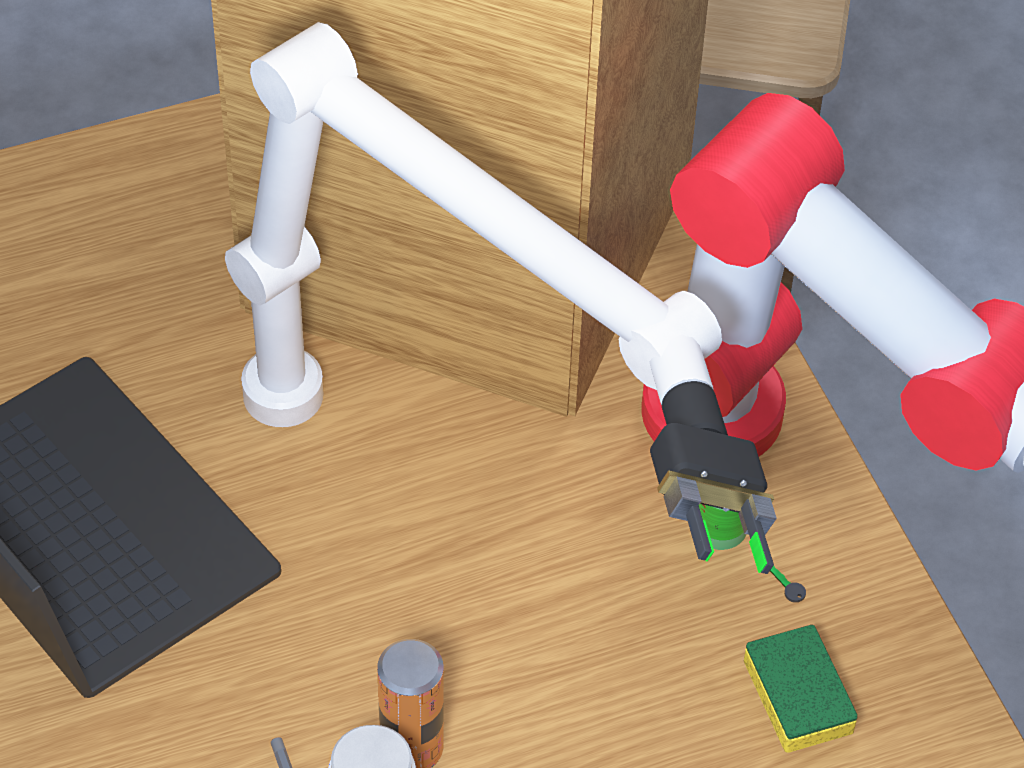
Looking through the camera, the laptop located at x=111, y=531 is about 2.33 metres away.
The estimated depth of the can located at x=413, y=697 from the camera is 2.10 metres.
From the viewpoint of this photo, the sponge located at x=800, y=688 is 2.23 metres away.
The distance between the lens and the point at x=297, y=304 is 2.32 metres.
